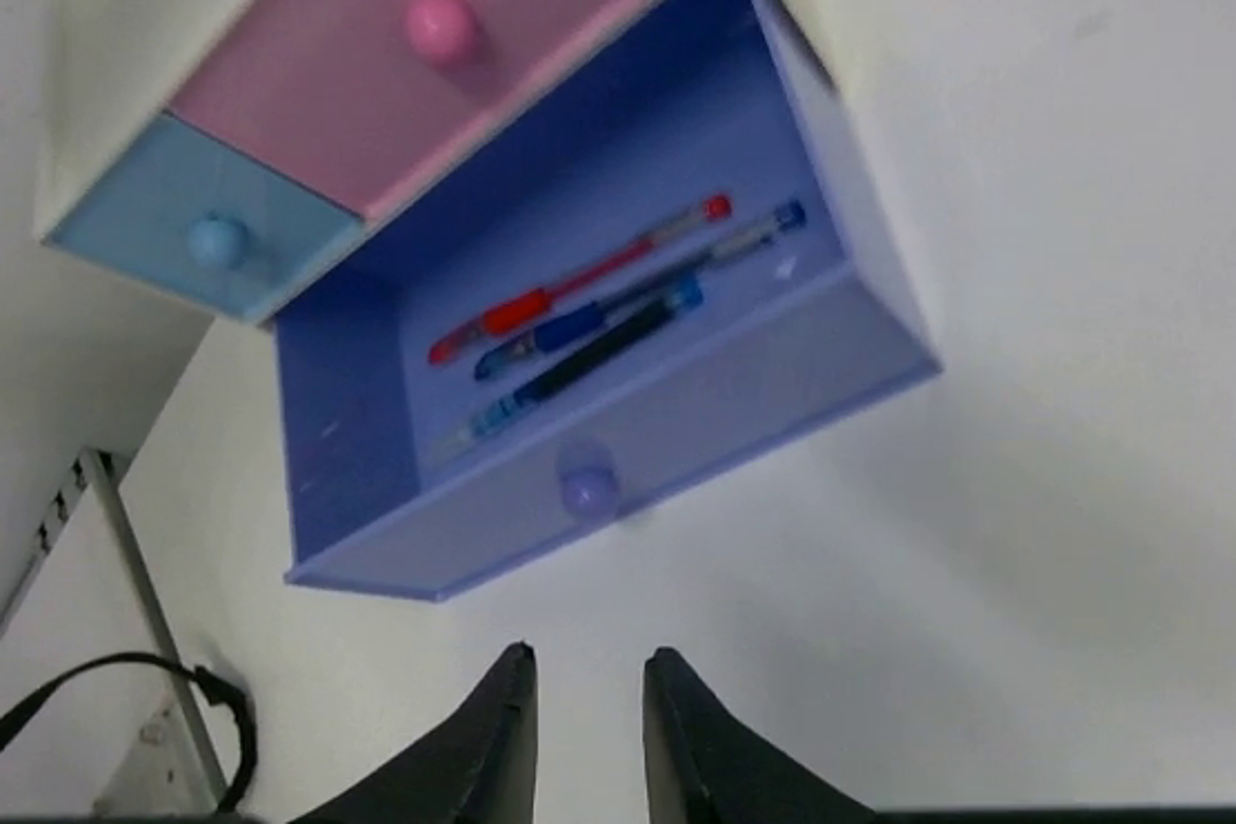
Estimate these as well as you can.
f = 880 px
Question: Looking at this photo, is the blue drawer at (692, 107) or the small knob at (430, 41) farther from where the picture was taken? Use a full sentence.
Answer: Between the blue drawer at (692, 107) and the small knob at (430, 41), the one lying at greater depth is the blue drawer.

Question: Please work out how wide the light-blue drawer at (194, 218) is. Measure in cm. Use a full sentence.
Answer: The real-world width of the light-blue drawer at (194, 218) is close to 7.4 centimeters.

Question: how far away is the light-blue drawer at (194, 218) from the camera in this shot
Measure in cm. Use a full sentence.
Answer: The distance from the camera to the light-blue drawer at (194, 218) is 29.2 centimeters.

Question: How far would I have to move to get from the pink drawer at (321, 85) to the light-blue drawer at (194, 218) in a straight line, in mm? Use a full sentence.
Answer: Measured point to point, the pink drawer at (321, 85) and the light-blue drawer at (194, 218) are 71 millimeters apart.

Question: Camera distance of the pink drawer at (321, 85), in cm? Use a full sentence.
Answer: From where the picture was taken, the pink drawer at (321, 85) is about 25.5 centimeters away.

